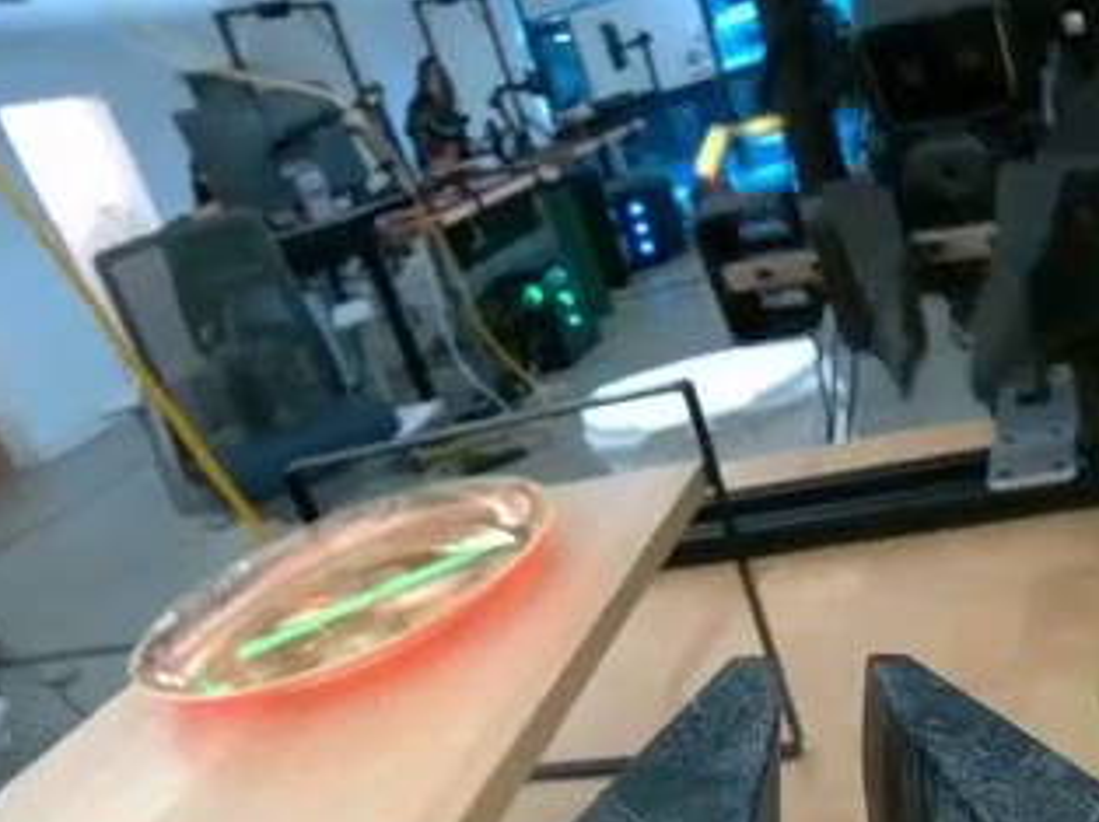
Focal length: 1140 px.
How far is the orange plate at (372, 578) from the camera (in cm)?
39.3
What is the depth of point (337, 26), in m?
4.70
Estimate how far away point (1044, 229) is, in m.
0.34
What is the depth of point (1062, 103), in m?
0.38
